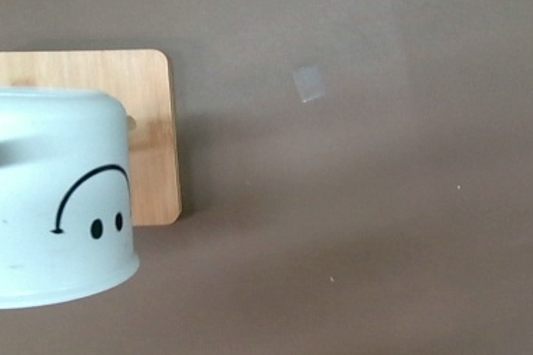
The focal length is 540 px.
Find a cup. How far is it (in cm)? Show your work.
Pixel: (24, 222)
Opposite edges: (6, 88), (6, 308)
Size in the image = 308 − 88 = 220 px
Real size ≈ 8.3 cm
Distance = focal length × real size ÷ size in the image = 540 × 8.3 ÷ 220 = 20.4 cm
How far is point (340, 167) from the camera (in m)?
0.517
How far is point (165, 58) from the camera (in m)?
0.483
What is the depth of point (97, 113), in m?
0.215
